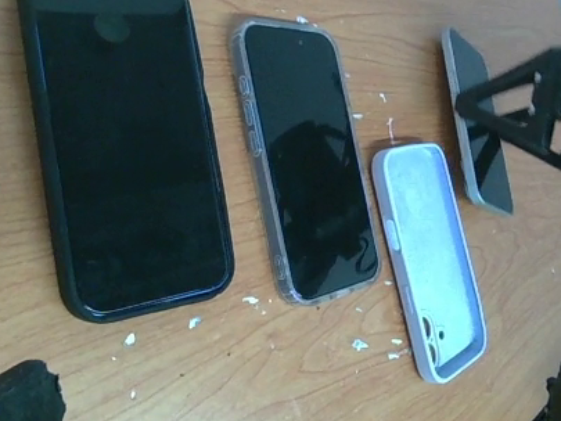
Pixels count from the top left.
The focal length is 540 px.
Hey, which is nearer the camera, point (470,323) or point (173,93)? point (173,93)
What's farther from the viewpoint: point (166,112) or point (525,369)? point (525,369)
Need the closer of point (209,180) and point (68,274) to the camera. point (68,274)
